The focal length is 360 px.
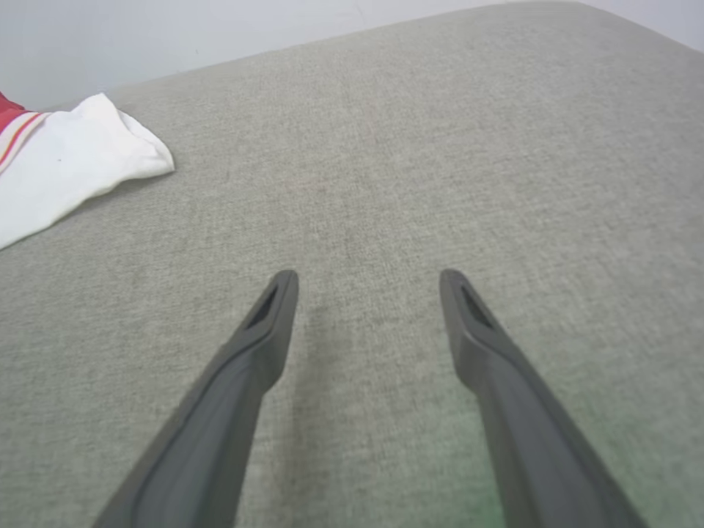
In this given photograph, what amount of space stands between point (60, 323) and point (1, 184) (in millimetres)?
134

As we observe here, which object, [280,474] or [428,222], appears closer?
[280,474]

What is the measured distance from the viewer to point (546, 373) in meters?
0.097

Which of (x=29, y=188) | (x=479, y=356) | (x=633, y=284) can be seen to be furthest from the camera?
(x=29, y=188)

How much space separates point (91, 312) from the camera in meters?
0.133

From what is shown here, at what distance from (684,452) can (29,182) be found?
301mm

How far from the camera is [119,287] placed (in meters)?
0.138

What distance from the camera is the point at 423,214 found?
5.47 inches

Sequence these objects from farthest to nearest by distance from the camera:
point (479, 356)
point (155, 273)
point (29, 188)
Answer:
1. point (29, 188)
2. point (155, 273)
3. point (479, 356)

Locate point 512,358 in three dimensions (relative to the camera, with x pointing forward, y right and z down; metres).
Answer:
(0.075, 0.034, 0.020)

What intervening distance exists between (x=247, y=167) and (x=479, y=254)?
0.385 feet

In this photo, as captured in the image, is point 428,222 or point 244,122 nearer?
point 428,222

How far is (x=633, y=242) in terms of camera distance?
118mm

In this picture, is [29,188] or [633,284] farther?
[29,188]

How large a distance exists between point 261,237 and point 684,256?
15.0 centimetres

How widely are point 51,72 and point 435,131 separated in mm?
566

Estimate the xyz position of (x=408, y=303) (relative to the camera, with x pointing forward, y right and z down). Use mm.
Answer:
(116, 18, 13)

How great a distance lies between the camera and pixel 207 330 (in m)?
0.121

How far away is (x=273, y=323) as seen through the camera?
8.5 centimetres

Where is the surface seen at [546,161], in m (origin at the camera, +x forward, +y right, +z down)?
(0.148, 0.083, -0.044)

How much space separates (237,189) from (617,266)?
6.03 inches

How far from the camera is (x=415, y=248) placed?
12.9 cm

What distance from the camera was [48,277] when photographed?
5.87 inches
